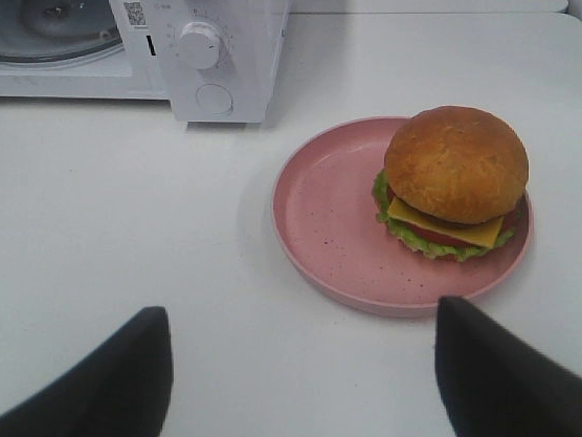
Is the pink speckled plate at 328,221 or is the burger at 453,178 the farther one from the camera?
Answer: pink speckled plate
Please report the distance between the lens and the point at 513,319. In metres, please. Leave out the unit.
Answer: 0.397
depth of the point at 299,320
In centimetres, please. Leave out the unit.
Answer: 40.5
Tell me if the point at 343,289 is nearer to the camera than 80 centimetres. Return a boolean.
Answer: true
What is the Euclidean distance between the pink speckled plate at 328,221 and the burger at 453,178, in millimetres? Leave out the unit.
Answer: 125
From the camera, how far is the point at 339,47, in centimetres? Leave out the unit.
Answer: 62.5
